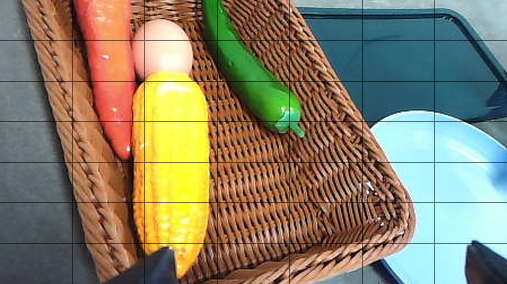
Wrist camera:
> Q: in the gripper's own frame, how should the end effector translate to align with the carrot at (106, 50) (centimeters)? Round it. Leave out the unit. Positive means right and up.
[-15, +0]
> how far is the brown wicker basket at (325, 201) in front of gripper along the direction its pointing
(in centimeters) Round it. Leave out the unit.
23
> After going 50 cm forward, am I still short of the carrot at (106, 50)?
No.
